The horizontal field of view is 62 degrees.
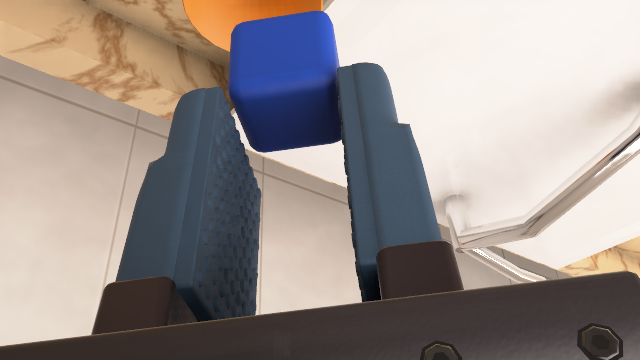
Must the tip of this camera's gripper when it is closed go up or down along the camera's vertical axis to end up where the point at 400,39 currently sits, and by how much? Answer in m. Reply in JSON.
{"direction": "up", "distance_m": 0.125}

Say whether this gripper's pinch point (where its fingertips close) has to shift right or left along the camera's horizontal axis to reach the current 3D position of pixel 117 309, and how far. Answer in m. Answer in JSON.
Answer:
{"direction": "left", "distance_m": 0.024}

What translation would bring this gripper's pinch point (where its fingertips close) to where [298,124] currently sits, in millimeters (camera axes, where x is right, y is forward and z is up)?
(1, -2, 3)

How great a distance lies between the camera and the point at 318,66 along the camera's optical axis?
0.119 meters

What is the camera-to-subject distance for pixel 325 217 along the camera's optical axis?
1.495 m

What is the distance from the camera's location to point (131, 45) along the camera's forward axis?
2.044 feet

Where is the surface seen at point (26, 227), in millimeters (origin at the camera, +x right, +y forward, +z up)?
(-549, 990, -89)

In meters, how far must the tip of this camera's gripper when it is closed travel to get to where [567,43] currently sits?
0.482

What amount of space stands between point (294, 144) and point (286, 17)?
0.102 ft

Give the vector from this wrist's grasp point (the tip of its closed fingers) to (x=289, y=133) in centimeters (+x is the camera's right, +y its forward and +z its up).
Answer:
(-0.1, 0.0, 0.1)

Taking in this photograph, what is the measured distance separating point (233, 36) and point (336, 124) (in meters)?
0.033

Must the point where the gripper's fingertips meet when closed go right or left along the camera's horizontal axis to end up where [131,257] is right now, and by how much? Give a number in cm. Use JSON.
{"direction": "left", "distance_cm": 2.5}

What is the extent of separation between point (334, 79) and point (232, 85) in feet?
0.076

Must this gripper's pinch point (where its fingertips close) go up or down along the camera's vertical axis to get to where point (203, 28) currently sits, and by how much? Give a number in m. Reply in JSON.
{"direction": "up", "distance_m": 0.108}

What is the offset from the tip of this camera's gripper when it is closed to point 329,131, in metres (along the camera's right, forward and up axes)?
(0.009, 0.001, 0.002)

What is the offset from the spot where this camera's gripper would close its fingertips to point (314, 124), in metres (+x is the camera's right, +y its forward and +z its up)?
(0.005, -0.002, 0.003)

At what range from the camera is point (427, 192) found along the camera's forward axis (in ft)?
0.286

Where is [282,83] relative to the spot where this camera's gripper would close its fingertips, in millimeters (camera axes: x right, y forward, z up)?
(-2, -12, 11)

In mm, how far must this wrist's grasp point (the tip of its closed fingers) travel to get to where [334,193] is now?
1439

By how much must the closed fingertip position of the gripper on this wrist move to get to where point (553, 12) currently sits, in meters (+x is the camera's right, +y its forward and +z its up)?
(0.223, 0.360, 0.145)
